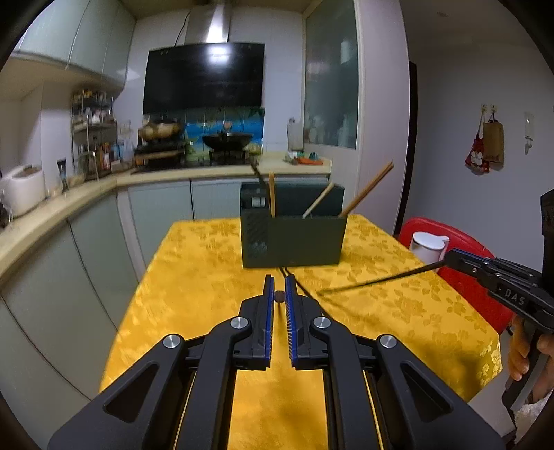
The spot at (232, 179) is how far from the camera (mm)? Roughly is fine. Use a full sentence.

Along the camera's viewing axis, the spot at (232, 179) is 1044 mm out.

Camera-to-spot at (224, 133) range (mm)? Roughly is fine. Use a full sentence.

The distance from the camera to the spot at (224, 133) comes out to 1044 mm.

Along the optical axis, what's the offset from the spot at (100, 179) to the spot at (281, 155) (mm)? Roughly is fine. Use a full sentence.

The depth of the spot at (281, 155) minus the depth of the spot at (100, 179) comes out to 667 mm.

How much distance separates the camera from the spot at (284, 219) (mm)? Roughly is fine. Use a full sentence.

Looking through the camera, the spot at (284, 219) is about 392 mm away.

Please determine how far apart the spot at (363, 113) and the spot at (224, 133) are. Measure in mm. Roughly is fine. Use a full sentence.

The distance of the spot at (363, 113) from the spot at (224, 133) is about 712 mm.

